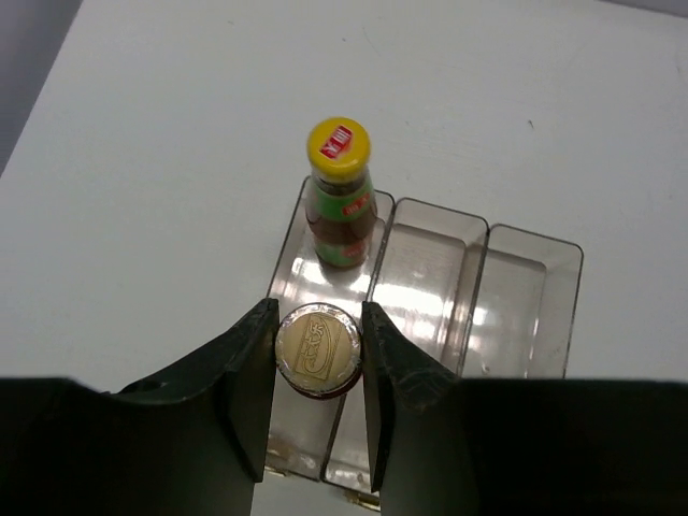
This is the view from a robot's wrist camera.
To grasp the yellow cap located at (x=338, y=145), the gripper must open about 3.2 cm.
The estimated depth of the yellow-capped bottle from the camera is 25.4 cm.
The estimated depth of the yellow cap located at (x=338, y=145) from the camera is 21.5 cm.
